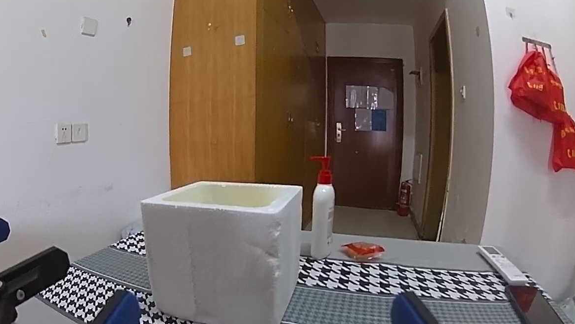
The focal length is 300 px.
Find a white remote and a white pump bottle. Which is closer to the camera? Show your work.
White remote: pixel (502, 261), depth: about 47.3 cm
White pump bottle: pixel (323, 218), depth: about 56.8 cm
Compare the depths: 47.3 < 56.8
Closer: white remote
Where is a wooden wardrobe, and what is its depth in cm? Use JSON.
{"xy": [225, 67], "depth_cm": 161.1}
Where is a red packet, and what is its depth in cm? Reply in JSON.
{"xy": [363, 248], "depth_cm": 57.5}
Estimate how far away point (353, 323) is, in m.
0.37
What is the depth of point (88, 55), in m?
1.13
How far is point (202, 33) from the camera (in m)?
1.61
